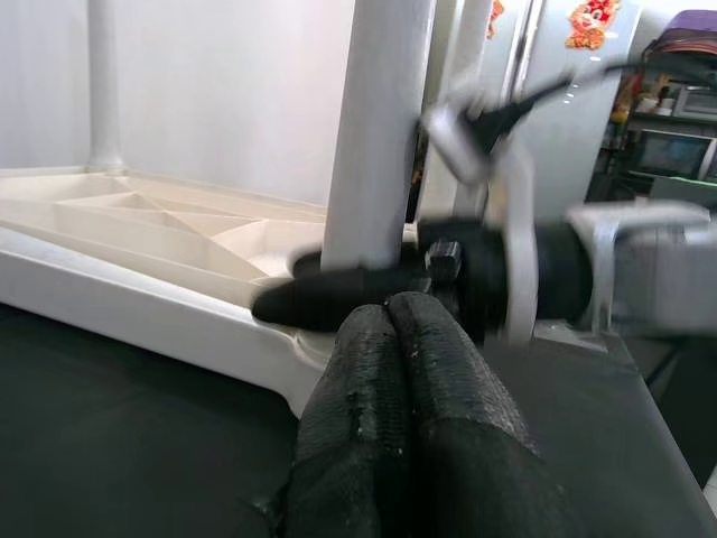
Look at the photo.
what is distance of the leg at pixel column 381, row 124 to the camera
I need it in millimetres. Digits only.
202
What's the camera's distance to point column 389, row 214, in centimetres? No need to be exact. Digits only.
21
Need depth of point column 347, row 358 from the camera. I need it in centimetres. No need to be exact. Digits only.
7
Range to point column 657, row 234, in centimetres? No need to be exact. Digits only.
19
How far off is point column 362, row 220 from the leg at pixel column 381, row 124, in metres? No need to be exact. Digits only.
0.04
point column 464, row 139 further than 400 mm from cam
no
